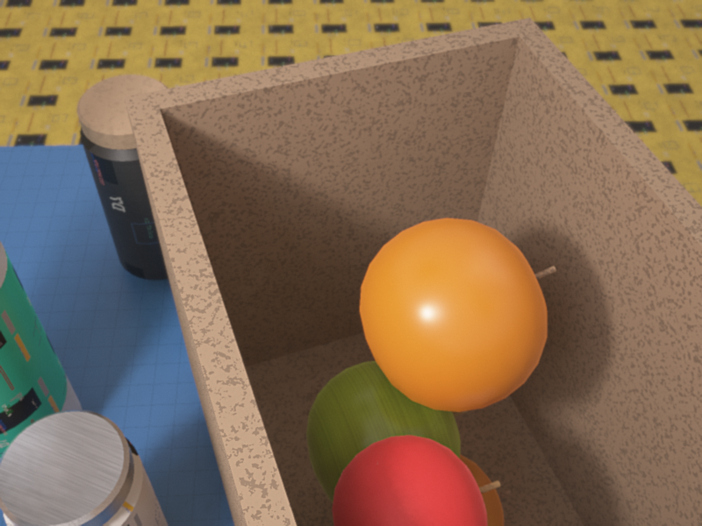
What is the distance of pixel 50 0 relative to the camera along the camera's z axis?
230.9 centimetres

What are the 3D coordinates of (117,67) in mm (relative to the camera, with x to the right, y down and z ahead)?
(-644, -540, 2108)

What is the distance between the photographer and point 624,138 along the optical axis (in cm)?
32.4

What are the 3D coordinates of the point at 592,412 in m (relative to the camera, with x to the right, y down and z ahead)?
(0.125, 0.077, 0.395)

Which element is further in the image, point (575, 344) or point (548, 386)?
point (548, 386)

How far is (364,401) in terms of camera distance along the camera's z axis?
33.4 cm

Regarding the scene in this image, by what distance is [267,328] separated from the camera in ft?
1.560

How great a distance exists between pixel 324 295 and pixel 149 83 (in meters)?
0.168

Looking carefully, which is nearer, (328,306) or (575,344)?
(575,344)

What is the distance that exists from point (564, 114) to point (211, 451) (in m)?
0.282

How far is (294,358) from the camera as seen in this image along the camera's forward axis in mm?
504

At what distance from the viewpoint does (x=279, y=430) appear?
0.471 m

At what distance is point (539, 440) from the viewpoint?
18.36 inches

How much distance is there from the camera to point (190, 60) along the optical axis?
7.015 ft

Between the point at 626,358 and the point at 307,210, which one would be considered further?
the point at 307,210

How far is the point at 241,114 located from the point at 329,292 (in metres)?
0.156

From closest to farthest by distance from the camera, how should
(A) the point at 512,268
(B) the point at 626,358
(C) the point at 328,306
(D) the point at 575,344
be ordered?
(A) the point at 512,268
(B) the point at 626,358
(D) the point at 575,344
(C) the point at 328,306

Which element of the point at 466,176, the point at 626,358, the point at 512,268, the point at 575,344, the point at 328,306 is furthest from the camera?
the point at 328,306

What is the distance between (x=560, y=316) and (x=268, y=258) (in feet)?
0.527

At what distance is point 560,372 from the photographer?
0.418 metres

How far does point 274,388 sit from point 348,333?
63 millimetres

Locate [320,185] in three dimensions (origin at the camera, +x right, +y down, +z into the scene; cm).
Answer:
(-1.6, -4.0, 39.8)

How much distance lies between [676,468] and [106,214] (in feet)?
1.206
